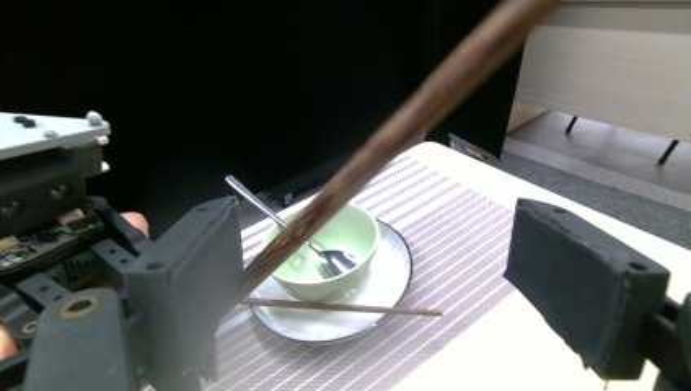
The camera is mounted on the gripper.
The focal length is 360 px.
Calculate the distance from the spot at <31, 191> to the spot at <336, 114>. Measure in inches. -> 58.6 in
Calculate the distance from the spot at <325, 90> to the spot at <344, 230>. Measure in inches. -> 47.3 in
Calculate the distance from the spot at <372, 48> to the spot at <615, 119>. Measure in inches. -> 39.6 in
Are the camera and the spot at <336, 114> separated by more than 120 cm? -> Yes.
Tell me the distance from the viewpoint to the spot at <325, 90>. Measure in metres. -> About 1.505 m.
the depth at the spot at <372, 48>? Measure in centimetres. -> 153.6 cm.
